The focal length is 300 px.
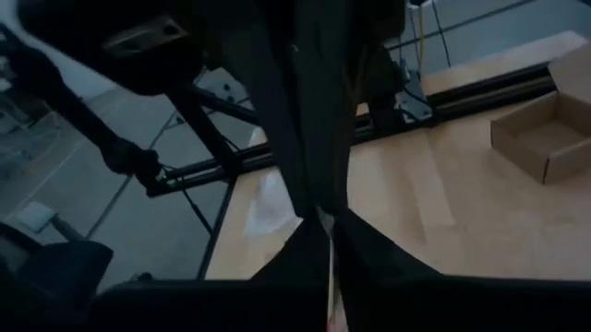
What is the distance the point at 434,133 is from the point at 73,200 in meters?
3.213

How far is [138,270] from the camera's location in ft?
5.475

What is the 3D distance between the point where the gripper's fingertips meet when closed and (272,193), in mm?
513

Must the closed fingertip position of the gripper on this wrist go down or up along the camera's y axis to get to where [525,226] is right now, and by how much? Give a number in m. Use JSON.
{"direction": "down", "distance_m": 0.056}

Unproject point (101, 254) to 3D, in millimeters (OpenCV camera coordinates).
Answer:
(-746, 329, 1126)

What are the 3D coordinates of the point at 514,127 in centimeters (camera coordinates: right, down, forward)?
(33.7, -6.1, 46.1)

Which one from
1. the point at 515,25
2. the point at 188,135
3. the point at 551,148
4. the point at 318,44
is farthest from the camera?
the point at 188,135

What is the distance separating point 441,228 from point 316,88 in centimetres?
40.6

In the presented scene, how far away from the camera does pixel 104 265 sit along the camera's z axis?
1130 mm

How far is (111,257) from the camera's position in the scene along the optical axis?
116.2cm

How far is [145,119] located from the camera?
11.374 feet

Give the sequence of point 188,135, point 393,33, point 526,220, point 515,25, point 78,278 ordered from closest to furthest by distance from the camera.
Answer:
point 393,33, point 526,220, point 78,278, point 515,25, point 188,135

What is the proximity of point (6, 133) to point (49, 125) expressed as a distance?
1.850 feet

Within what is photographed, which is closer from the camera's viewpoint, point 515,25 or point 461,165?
point 461,165

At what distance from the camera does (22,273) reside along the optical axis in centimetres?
116.6

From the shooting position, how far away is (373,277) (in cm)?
5.8

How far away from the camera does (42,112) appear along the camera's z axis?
15.938ft

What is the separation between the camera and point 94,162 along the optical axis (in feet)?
10.609

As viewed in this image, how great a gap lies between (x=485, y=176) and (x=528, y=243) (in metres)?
0.119

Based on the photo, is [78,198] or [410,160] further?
[78,198]

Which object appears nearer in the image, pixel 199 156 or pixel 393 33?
pixel 393 33

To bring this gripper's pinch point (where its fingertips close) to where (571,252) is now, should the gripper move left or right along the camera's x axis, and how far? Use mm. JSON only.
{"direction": "right", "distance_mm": 299}

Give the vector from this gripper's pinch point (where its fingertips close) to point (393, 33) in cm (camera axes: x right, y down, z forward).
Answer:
(2.6, -7.0, 0.5)

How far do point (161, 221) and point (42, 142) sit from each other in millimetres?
4095

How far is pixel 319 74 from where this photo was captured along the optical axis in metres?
0.080

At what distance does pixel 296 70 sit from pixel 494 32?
2444 millimetres

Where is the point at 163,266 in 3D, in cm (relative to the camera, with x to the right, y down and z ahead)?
(-72.2, 53.2, 160.6)
